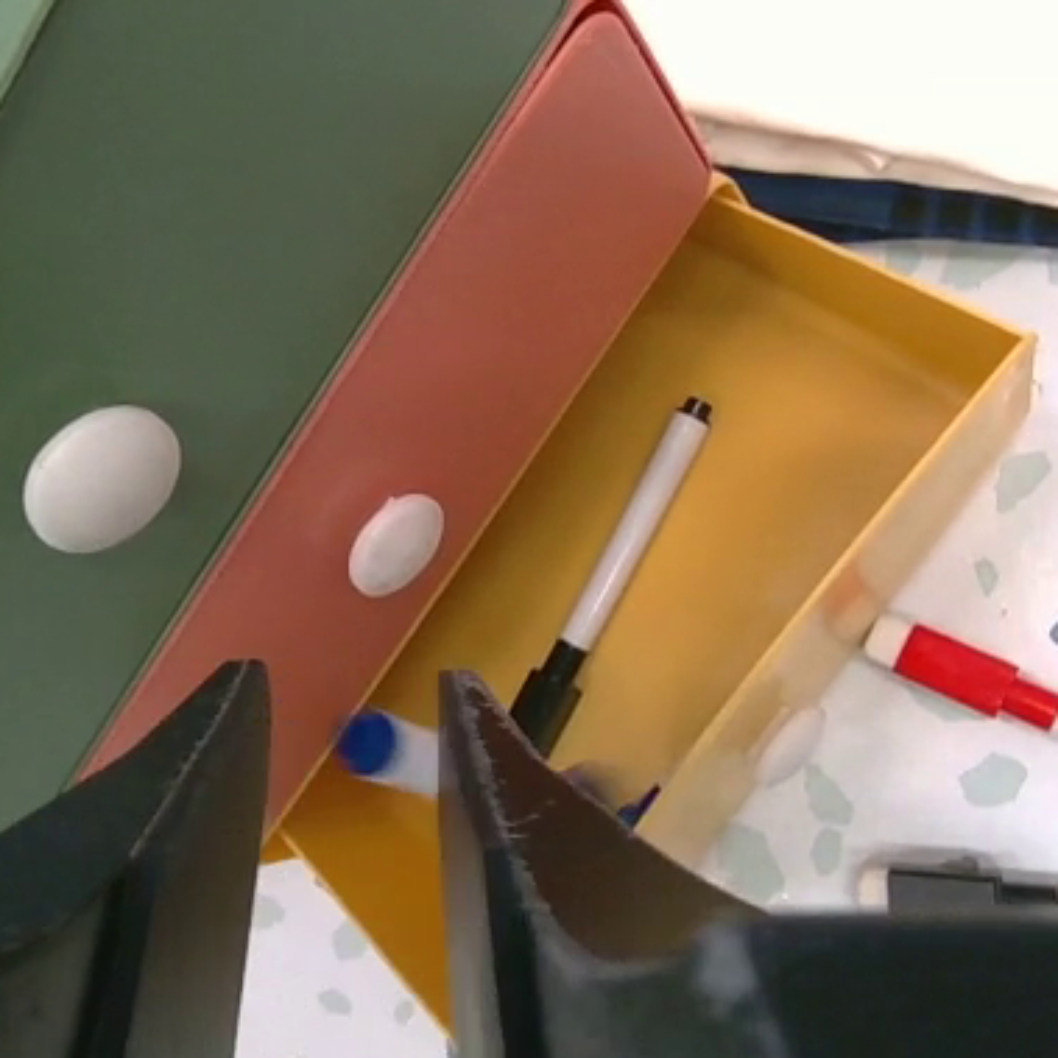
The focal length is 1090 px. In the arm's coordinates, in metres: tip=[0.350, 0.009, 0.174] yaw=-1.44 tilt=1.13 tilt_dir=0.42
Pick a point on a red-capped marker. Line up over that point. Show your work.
Red-capped marker: at (961, 671)
Where the gripper would land: (686, 715)
Gap right in the picture ~ 0.066 m
Gap up in the picture ~ 0.009 m
Picture right, in the arm's axes = (cos(yaw), sin(yaw)) = (cos(-1.44), sin(-1.44)) = (0.130, -0.991)
Picture up, in the arm's axes = (-sin(yaw), cos(yaw)) = (0.991, 0.130)
Move = gap right * picture right + gap up * picture up = 0.066 * (0.130, -0.991) + 0.009 * (0.991, 0.130) = (0.017, -0.064) m
Goal = tip + move = (0.350, 0.009) + (0.017, -0.064) = (0.367, -0.055) m
Length of the move = sqrt(0.017**2 + (-0.064)**2) = 0.066 m
Already lined up (within 0.02 m)? 0.066 >= 0.02, so no
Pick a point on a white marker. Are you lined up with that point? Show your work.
White marker: at (545, 699)
Where the gripper would land: (686, 715)
Gap right in the picture ~ -0.033 m
Gap up in the picture ~ 0.004 m
Picture right, in the arm's axes = (cos(yaw), sin(yaw)) = (cos(-1.44), sin(-1.44)) = (0.130, -0.991)
Picture up, in the arm's axes = (-sin(yaw), cos(yaw)) = (0.991, 0.130)
Move = gap right * picture right + gap up * picture up = -0.033 * (0.130, -0.991) + 0.004 * (0.991, 0.130) = (0.000, 0.033) m
Goal = tip + move = (0.350, 0.009) + (0.000, 0.033) = (0.350, 0.042) m
Length of the move = sqrt(0.000**2 + 0.033**2) = 0.033 m
Lined up (within 0.02 m)? 0.033 >= 0.02, so no
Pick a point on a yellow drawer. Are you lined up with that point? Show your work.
Yellow drawer: at (869, 397)
Where the gripper would land: (686, 715)
Gap right in the picture ~ 0.050 m
Gap up in the picture ~ 0.076 m
Picture right, in the arm's axes = (cos(yaw), sin(yaw)) = (cos(-1.44), sin(-1.44)) = (0.130, -0.991)
Picture up, in the arm's axes = (-sin(yaw), cos(yaw)) = (0.991, 0.130)
Move = gap right * picture right + gap up * picture up = 0.050 * (0.130, -0.991) + 0.076 * (0.991, 0.130) = (0.082, -0.040) m
Goal = tip + move = (0.350, 0.009) + (0.082, -0.040) = (0.432, -0.031) m
Length of the move = sqrt(0.082**2 + (-0.040)**2) = 0.091 m
Lined up (within 0.02 m)? 0.091 >= 0.02, so no
